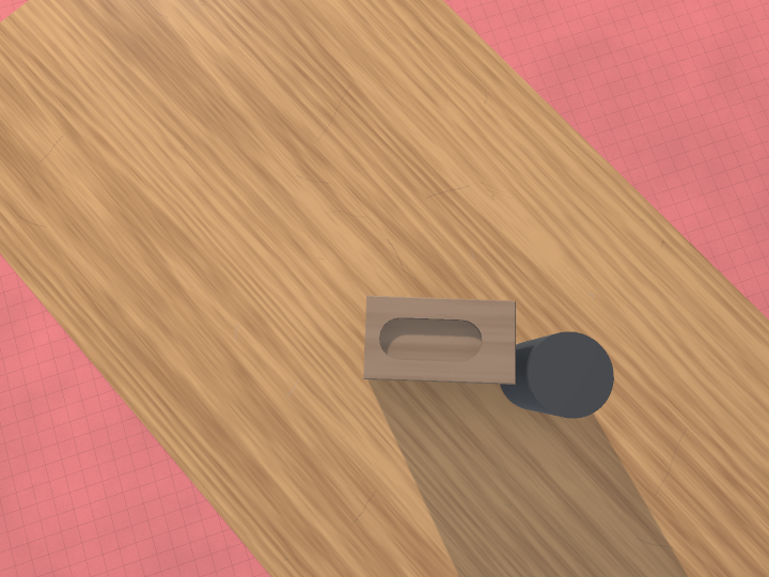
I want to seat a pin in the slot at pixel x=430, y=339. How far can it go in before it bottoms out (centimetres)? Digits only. 0.3
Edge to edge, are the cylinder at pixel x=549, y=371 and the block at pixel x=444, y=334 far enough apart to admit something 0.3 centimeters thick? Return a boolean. true
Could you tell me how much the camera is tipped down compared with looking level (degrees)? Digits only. 81
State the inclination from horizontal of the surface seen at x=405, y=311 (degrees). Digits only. 1
